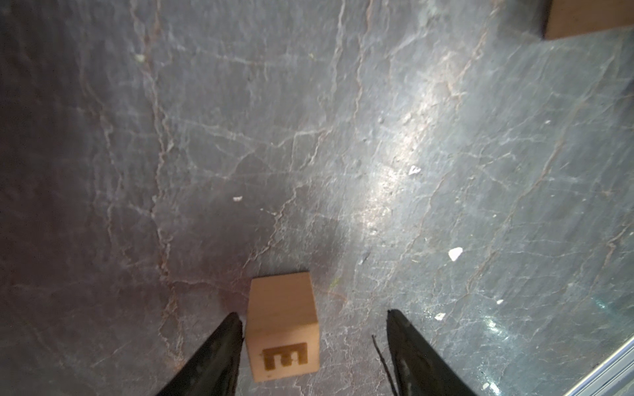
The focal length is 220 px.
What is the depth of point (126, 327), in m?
0.112
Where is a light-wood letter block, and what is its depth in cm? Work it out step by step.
Pixel: (282, 325)
Edges: (245, 332), (317, 319)
Size in the image = √((317 - 245)² + (332 - 319)²) = 73 px
Physical size ≈ 2.9 cm
Depth = focal length · physical size / size in the image = 220 · 2.9 / 73 = 8.7 cm
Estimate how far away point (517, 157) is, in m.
0.109
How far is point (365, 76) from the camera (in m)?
0.084
